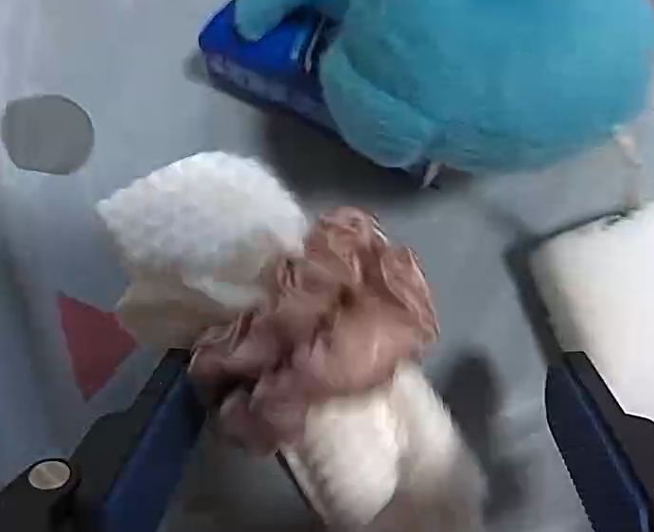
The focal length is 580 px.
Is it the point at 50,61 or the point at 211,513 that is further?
the point at 50,61

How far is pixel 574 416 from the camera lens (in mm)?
102

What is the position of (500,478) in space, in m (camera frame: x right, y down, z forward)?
(0.044, 0.056, 0.140)

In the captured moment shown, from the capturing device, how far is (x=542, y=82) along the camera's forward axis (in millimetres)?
97

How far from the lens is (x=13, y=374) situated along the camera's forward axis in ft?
0.446

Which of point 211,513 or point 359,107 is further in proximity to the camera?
point 211,513

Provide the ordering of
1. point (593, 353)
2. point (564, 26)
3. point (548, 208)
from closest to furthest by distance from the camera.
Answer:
point (564, 26) → point (593, 353) → point (548, 208)

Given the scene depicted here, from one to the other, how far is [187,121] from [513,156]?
100 millimetres

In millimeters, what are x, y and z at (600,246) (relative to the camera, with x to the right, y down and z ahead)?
(72, -4, 141)

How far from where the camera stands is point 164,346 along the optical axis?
4.77 inches

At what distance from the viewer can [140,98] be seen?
0.167 m

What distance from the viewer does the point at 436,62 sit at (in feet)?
0.322

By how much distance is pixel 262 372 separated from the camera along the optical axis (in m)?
0.108

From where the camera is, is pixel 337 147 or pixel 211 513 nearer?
pixel 211 513

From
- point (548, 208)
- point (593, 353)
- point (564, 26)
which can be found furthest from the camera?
point (548, 208)

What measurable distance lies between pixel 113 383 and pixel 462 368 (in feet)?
0.295

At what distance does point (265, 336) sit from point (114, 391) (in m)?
0.056

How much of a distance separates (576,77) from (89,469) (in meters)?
0.108

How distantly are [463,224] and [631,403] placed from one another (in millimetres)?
68

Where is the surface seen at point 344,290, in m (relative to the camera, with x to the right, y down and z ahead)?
(0.003, 0.005, 0.110)

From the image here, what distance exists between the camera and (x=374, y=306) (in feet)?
0.363

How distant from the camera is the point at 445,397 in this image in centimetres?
14.6

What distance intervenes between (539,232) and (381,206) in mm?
47
